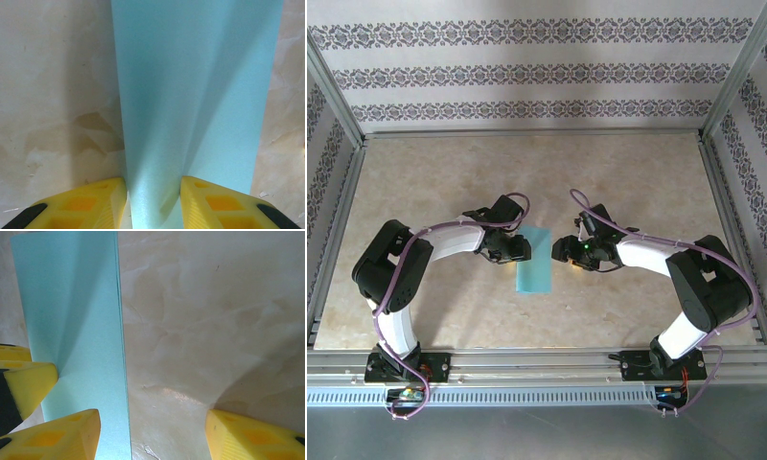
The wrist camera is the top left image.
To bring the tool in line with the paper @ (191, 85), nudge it right.
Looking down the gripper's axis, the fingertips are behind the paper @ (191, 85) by 0.6 inches.
